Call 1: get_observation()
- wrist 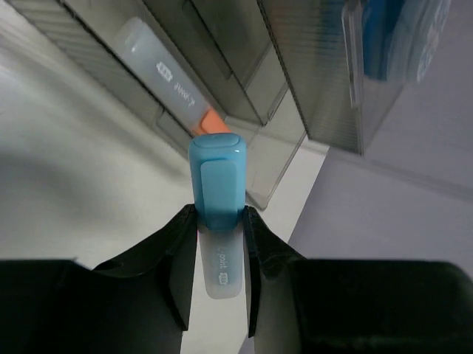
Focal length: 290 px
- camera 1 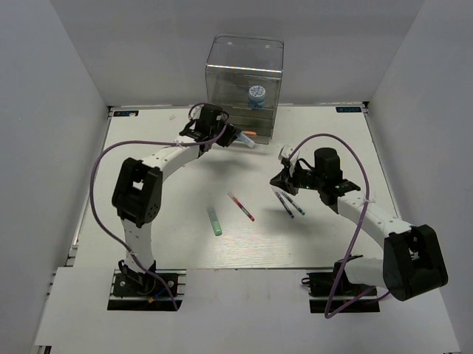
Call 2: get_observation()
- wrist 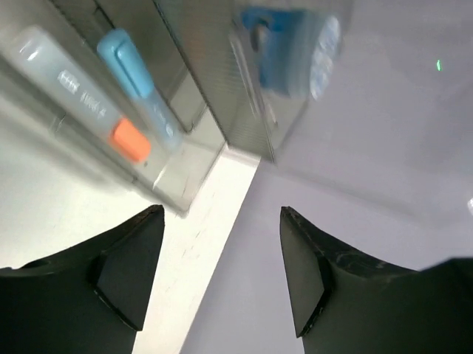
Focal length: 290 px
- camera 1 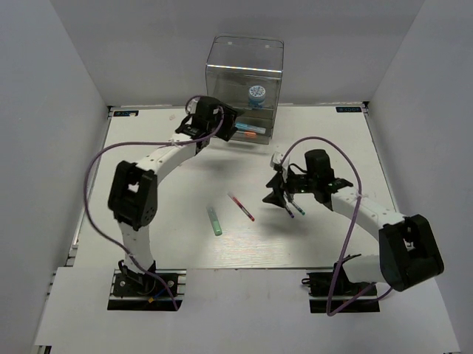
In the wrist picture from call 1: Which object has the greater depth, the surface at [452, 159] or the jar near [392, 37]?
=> the surface at [452, 159]
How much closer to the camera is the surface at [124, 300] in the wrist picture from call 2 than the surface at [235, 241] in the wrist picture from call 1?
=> 5.1 centimetres
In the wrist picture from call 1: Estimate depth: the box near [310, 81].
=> approx. 19.3 centimetres
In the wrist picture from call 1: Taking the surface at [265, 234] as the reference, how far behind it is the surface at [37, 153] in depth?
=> approx. 9.5 centimetres
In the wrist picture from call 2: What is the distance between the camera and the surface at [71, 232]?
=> approx. 29.3 centimetres
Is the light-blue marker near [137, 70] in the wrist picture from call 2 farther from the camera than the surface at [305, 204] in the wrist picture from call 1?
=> no
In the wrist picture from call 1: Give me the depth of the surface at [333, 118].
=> approx. 21.9 centimetres
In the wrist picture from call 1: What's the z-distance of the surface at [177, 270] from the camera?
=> approx. 8.9 centimetres
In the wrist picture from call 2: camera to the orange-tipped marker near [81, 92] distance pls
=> approx. 17.8 centimetres
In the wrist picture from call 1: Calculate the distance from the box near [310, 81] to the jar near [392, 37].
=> approx. 6.1 centimetres
